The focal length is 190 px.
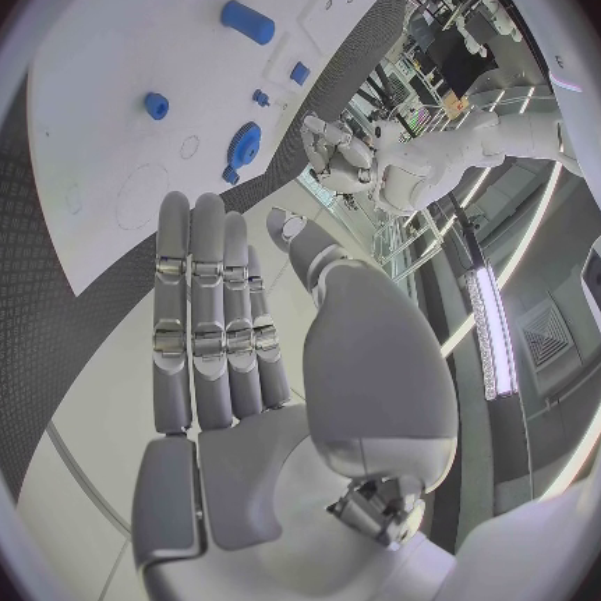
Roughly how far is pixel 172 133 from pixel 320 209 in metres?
1.395

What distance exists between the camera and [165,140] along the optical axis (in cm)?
11.8

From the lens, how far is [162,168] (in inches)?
5.43

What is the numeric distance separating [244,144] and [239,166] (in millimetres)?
33

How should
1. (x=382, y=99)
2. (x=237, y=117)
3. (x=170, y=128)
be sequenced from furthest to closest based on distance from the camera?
(x=382, y=99), (x=237, y=117), (x=170, y=128)

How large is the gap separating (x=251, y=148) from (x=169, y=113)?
0.491ft

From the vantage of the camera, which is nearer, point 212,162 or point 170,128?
point 170,128

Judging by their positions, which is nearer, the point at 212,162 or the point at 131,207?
the point at 131,207

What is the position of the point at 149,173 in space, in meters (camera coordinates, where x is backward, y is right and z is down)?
(-0.127, -0.141, -0.096)

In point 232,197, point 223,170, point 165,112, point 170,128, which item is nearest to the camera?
point 165,112

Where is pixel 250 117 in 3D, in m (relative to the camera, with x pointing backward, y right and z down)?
(-0.208, -0.068, -0.203)

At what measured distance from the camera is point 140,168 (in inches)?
4.41

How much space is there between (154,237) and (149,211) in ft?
0.176

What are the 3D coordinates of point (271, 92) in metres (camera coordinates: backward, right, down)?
(-0.199, -0.039, -0.232)

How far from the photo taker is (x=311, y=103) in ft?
1.105

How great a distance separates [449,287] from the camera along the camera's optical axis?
2.400m

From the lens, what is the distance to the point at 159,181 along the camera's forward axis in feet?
0.481

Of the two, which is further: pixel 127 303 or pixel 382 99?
pixel 382 99

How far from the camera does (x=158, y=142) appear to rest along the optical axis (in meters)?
0.113

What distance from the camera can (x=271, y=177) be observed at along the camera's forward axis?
484 millimetres

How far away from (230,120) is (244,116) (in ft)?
0.093

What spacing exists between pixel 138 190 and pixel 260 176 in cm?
33.0

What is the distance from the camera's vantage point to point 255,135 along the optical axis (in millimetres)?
232
